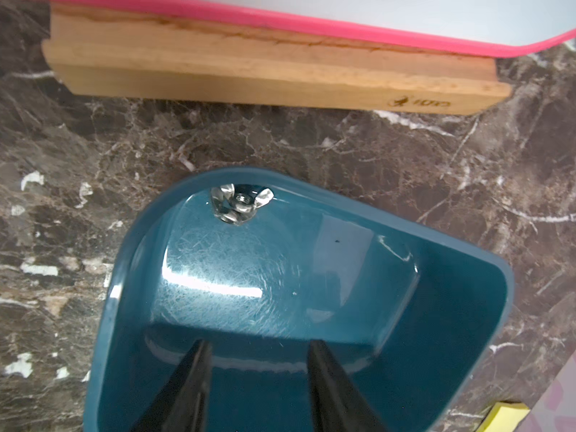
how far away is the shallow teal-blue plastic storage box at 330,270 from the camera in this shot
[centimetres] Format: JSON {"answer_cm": 19.6}
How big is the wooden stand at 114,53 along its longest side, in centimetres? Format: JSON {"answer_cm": 18.8}
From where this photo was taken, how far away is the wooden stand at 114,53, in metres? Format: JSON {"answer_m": 0.075}
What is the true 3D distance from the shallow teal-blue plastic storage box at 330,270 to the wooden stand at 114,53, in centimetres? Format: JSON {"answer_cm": 18.2}
